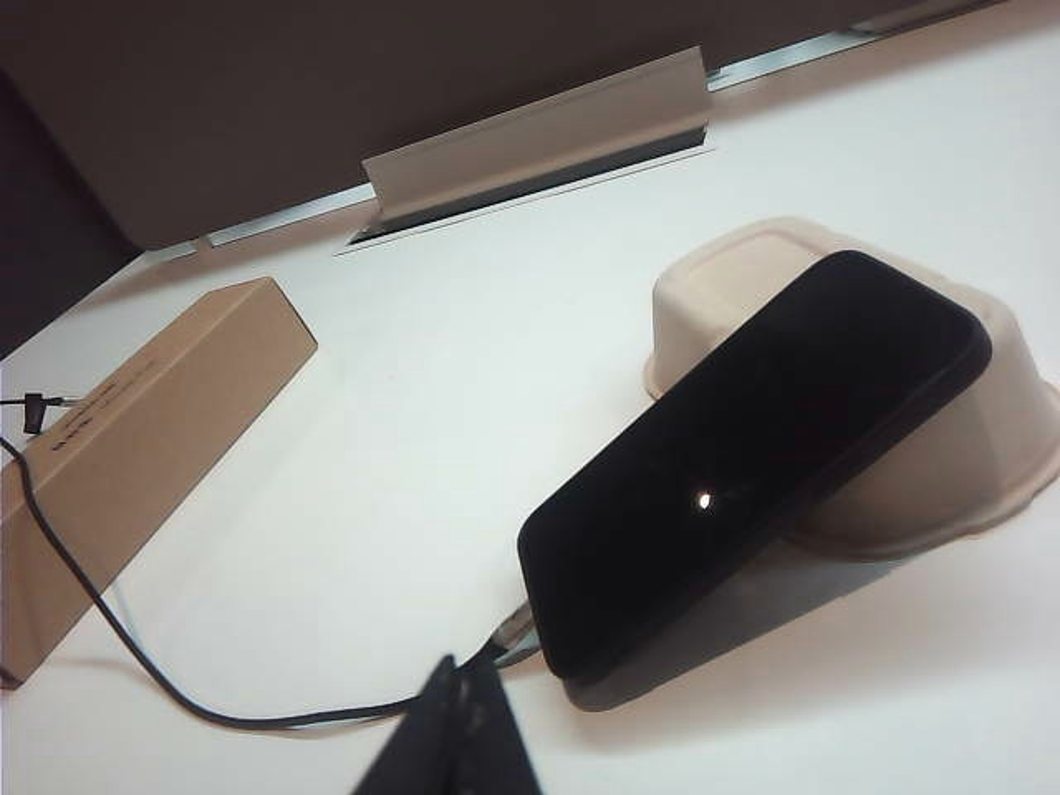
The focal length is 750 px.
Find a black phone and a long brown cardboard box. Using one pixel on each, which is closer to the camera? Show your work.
Black phone: at (858, 351), depth ~ 22.9 cm
Long brown cardboard box: at (126, 454), depth ~ 43.8 cm
Depths: 22.9 < 43.8
Answer: black phone
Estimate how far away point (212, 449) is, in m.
0.491
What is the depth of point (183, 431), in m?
0.473
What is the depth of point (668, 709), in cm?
23.6
